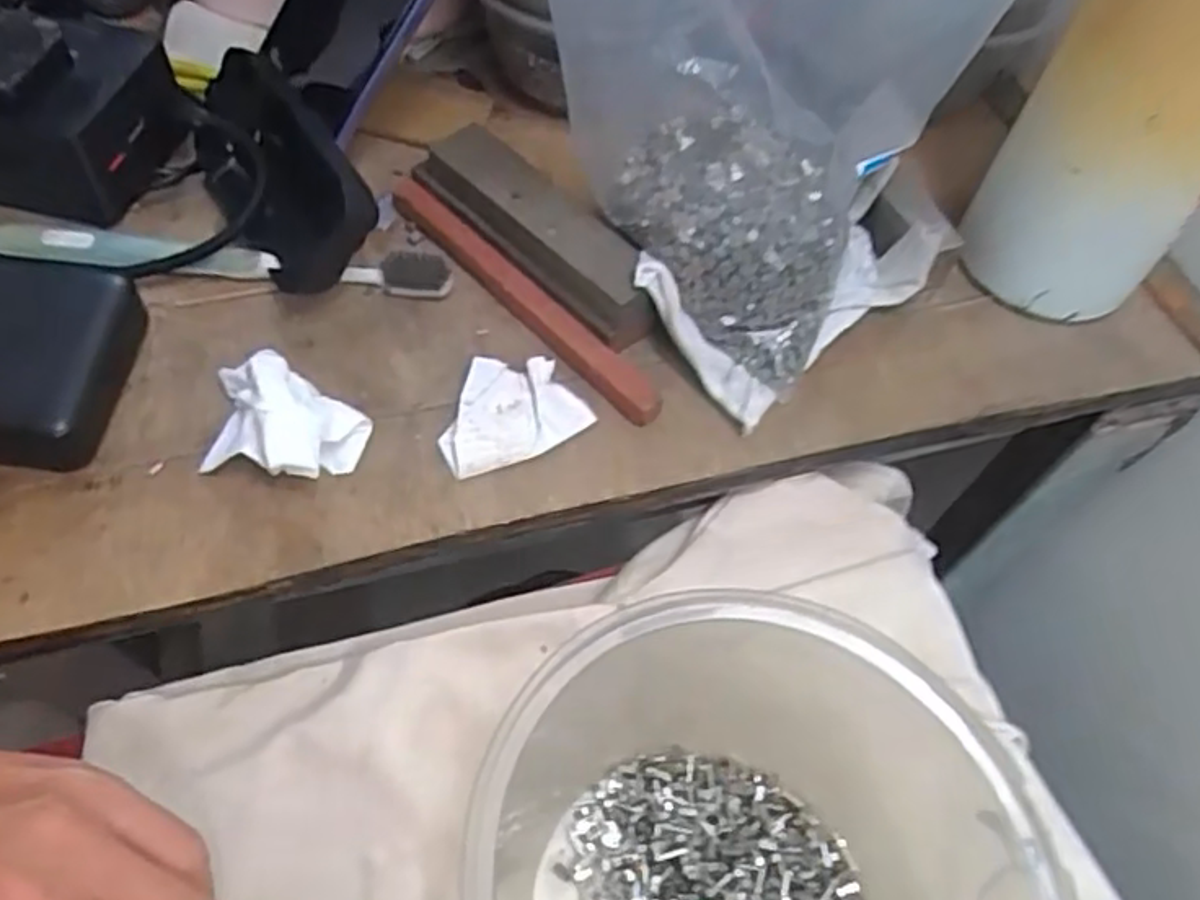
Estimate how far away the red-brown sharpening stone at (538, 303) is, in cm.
36.4
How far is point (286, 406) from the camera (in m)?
0.30
